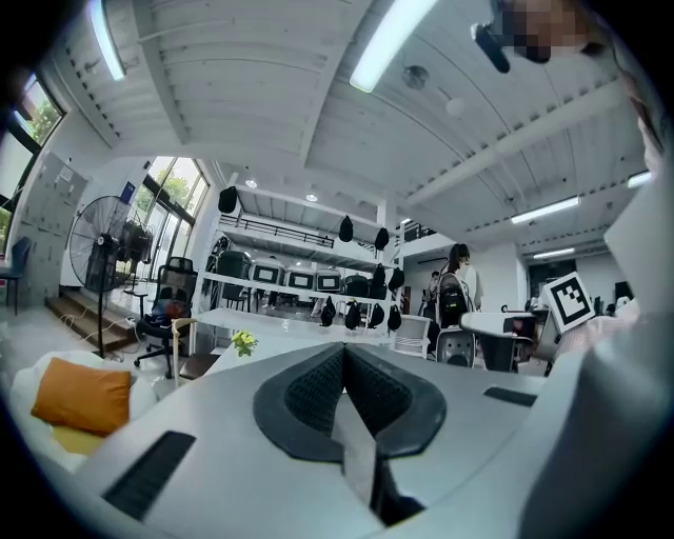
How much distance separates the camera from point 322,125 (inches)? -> Approximately 58.7 in
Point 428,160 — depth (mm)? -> Approximately 1738 mm
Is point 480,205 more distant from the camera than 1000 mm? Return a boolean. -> True
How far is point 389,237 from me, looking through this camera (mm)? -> Approximately 1799 mm
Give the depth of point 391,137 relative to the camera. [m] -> Approximately 1.539 m
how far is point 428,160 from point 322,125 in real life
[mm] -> Approximately 1425 mm
